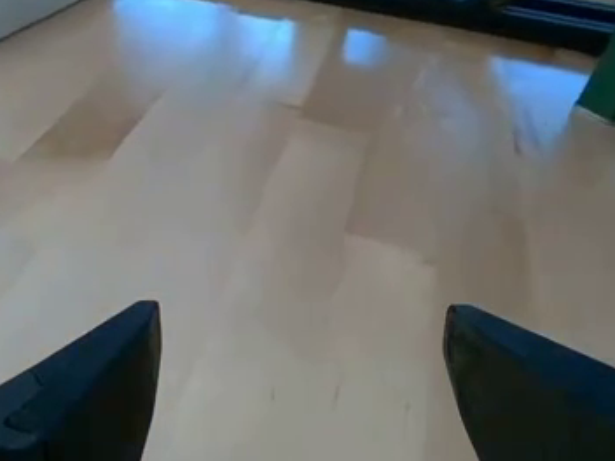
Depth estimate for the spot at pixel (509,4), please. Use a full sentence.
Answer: The camera depth at the spot at pixel (509,4) is 49.9 centimeters.
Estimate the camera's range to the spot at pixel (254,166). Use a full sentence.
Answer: In camera coordinates, the spot at pixel (254,166) has a depth of 32.8 centimeters.
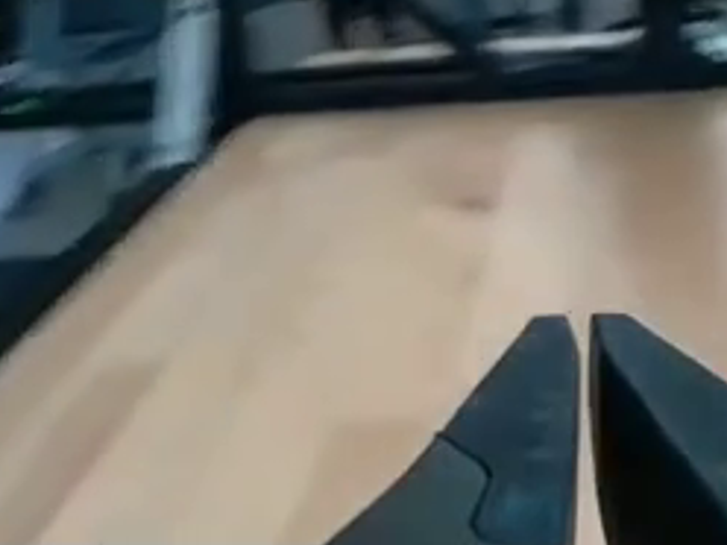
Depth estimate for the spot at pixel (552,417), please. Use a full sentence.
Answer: The camera depth at the spot at pixel (552,417) is 7.8 centimeters.
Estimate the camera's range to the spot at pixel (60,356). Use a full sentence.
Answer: In camera coordinates, the spot at pixel (60,356) has a depth of 49.6 centimeters.
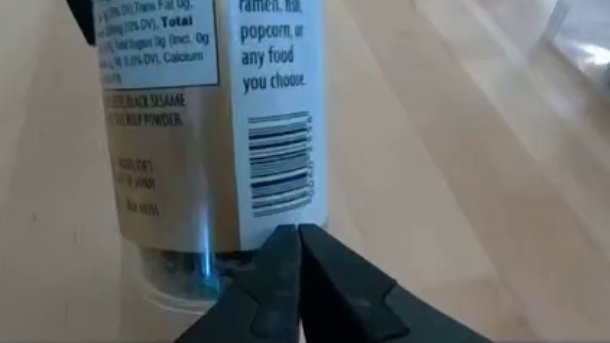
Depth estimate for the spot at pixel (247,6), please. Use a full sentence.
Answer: The camera depth at the spot at pixel (247,6) is 9.9 centimeters.
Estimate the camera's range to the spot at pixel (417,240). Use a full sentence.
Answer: In camera coordinates, the spot at pixel (417,240) has a depth of 19.6 centimeters.
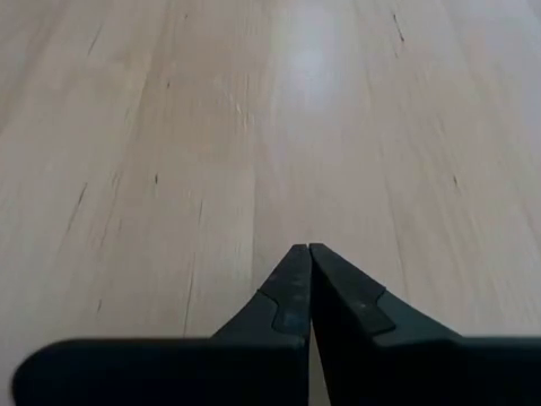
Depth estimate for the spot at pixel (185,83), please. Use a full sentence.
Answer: The camera depth at the spot at pixel (185,83) is 15.1 centimeters.
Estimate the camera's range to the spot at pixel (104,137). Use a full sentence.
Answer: In camera coordinates, the spot at pixel (104,137) has a depth of 13.5 centimeters.
